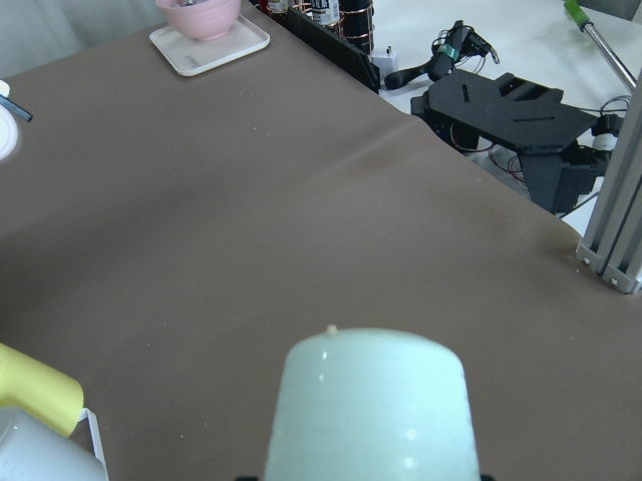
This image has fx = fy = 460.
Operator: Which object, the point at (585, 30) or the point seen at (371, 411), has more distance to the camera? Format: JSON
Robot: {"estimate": "point at (585, 30)"}
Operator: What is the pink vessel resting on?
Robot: A white tray
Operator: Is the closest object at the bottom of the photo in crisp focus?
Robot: No, it looks soft and blurry compared with the things farther away.
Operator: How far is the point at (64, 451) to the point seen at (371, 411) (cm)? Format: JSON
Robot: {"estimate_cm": 28.9}
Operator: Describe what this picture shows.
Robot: A brown tabletop seen from above at a tilt, with a pale rounded object up close, a pink bowl-like vessel at the top, yellow and white items at the left, and black and metal equipment at the right.
